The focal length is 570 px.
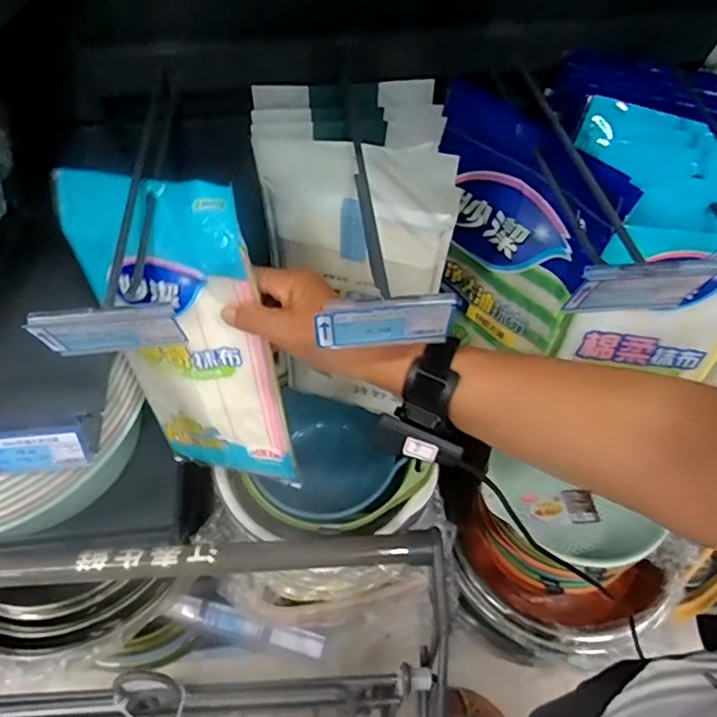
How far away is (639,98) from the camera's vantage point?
0.548m

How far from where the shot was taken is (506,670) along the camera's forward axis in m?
1.071

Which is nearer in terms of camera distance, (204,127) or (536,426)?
(536,426)

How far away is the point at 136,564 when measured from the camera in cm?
49.6

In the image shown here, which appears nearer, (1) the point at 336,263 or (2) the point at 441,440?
(2) the point at 441,440

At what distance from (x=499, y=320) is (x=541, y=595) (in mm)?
619

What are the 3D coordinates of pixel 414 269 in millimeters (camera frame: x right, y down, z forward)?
(50, -80, 516)

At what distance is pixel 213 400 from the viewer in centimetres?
57.0

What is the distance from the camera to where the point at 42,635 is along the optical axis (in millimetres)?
760

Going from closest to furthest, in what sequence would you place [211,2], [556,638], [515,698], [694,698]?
[694,698] < [211,2] < [556,638] < [515,698]

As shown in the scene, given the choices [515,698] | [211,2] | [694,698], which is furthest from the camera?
[515,698]

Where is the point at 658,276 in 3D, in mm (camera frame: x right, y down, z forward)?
(184, -51, 356)

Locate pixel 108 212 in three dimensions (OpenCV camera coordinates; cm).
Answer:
(-20.3, -11.9, 45.9)

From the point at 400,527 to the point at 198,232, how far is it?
47.7 cm

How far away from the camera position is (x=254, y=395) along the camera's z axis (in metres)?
0.551

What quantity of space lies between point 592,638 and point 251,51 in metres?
0.895

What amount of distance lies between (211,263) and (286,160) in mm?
117

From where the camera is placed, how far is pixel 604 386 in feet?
1.250

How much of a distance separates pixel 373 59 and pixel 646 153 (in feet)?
0.891

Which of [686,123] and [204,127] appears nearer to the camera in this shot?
[686,123]

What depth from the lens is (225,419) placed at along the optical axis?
0.586 meters

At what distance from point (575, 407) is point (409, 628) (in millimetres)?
636

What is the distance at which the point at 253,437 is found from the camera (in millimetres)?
596
